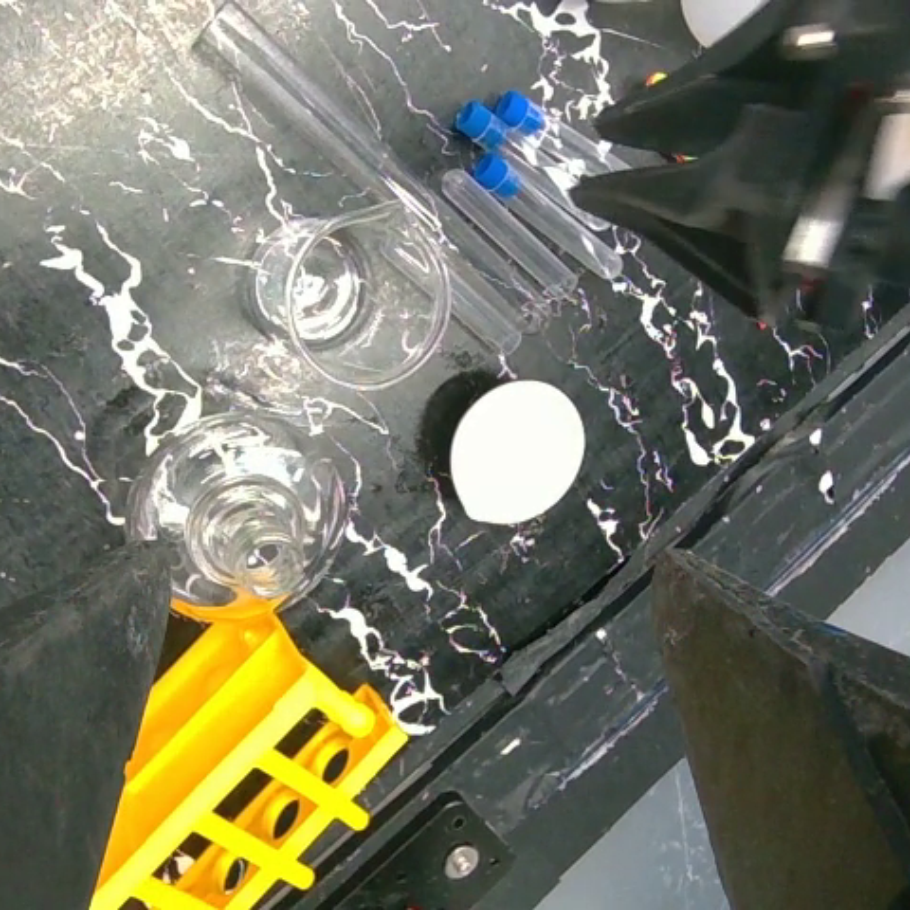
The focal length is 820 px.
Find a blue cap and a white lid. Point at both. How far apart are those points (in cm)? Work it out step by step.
Blue cap: at (491, 175), depth ≈ 33.6 cm
White lid: at (520, 431), depth ≈ 36.0 cm
Difference across the image ≈ 10.5 cm
Depth difference = 36.0 − 33.6 = 2.4 cm
Straight-line distance = √(difference across the image² + depth difference²) = √(10.5² + 2.4²) = 10.8 cm
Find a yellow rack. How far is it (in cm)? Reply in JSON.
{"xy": [247, 702], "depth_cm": 30.0}
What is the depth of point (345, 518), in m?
0.357
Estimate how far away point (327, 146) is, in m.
0.313
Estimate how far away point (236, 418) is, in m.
0.329
